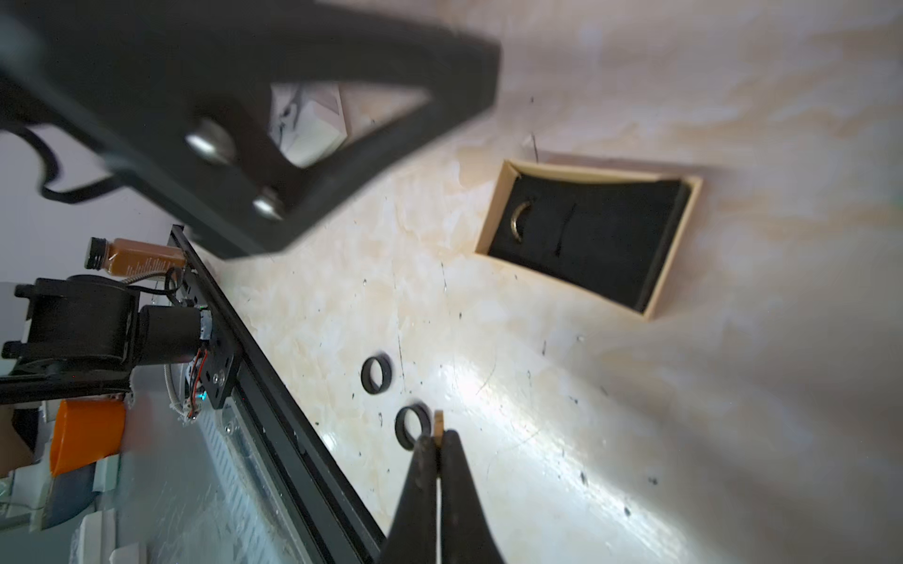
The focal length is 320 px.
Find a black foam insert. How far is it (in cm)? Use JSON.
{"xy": [597, 231], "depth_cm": 12.8}
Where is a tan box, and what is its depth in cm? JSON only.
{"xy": [581, 175], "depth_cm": 13.5}
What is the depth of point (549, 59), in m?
0.176
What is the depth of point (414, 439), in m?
0.193
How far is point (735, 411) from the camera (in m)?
0.111
